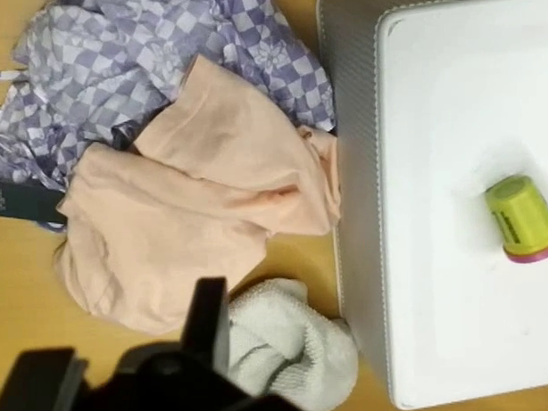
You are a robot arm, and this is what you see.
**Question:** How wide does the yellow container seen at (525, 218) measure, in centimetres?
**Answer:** 4 centimetres

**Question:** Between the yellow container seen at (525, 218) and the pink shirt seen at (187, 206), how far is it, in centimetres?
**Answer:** 27 centimetres

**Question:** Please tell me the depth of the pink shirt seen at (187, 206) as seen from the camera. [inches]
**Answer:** 22 inches

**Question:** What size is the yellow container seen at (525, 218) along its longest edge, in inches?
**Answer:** 3 inches

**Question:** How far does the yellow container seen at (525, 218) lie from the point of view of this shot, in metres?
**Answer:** 0.48 metres

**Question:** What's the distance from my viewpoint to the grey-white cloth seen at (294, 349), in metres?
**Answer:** 0.68 metres

